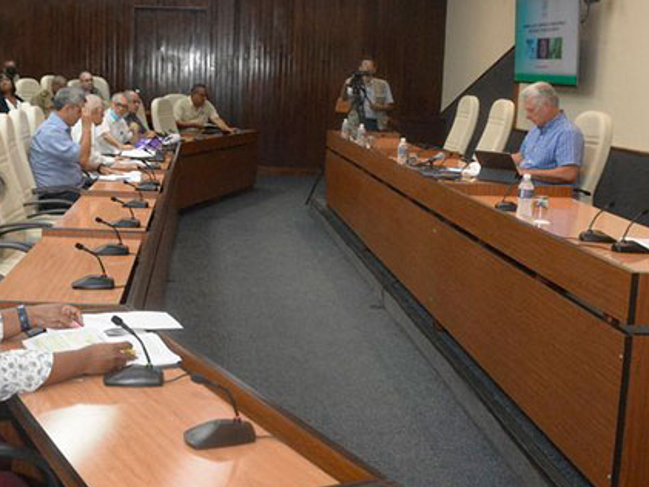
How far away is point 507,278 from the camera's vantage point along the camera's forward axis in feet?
12.1

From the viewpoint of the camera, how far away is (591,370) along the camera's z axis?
2.86m

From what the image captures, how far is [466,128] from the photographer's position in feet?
29.5

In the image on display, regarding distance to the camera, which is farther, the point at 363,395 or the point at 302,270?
the point at 302,270

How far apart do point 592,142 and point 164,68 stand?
8.17m

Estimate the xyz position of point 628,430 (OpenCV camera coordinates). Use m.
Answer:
(0.85, 0.52, 2.63)

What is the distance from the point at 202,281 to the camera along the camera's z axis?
6269 mm

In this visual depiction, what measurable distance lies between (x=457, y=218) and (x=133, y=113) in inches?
234

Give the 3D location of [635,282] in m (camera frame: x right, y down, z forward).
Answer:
(0.86, 0.11, 2.62)

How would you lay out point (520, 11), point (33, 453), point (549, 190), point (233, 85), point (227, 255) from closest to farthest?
point (33, 453) → point (549, 190) → point (227, 255) → point (520, 11) → point (233, 85)

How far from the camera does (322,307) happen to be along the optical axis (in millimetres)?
5686

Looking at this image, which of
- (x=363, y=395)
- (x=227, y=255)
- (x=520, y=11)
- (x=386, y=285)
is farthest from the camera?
(x=520, y=11)

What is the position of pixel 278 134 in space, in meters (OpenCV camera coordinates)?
(-0.63, -1.47, 12.94)

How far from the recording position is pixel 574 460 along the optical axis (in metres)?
2.96

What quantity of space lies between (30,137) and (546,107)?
10.7ft

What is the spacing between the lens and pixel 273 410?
1886 mm

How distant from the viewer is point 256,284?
20.5ft

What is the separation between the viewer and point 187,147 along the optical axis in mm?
8854

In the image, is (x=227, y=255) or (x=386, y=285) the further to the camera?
(x=227, y=255)

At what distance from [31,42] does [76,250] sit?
10.4 meters

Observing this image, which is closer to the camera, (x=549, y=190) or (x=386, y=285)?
(x=549, y=190)

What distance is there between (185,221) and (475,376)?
16.9 feet

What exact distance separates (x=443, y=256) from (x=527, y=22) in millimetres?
4989
